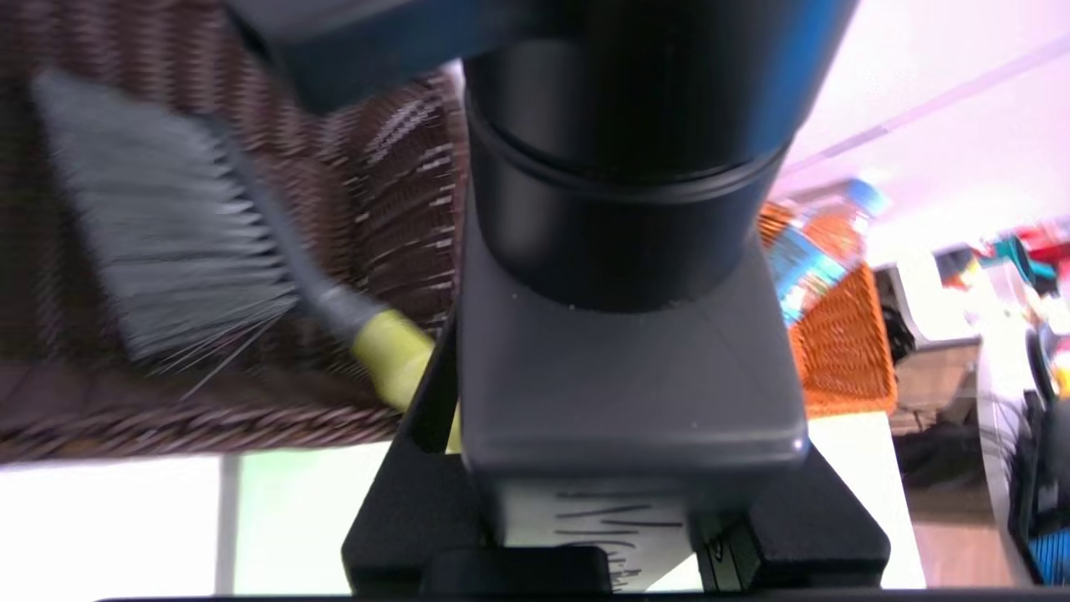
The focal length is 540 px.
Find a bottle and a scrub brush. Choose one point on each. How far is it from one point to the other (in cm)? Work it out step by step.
Bottle: at (819, 247), depth: about 46.3 cm
Scrub brush: at (206, 268), depth: about 21.4 cm
Gap in the image plane: about 38.0 cm
Depth gap = 46.3 - 21.4 = 24.9 cm
Straight-line distance = sqrt(gap in the image plane^2 + depth gap^2) = sqrt(38.0^2 + 24.9^2) = 45.4 cm
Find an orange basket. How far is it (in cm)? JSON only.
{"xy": [841, 352], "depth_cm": 59.7}
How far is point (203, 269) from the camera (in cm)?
21.4
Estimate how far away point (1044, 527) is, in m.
0.70
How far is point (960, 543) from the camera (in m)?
1.96
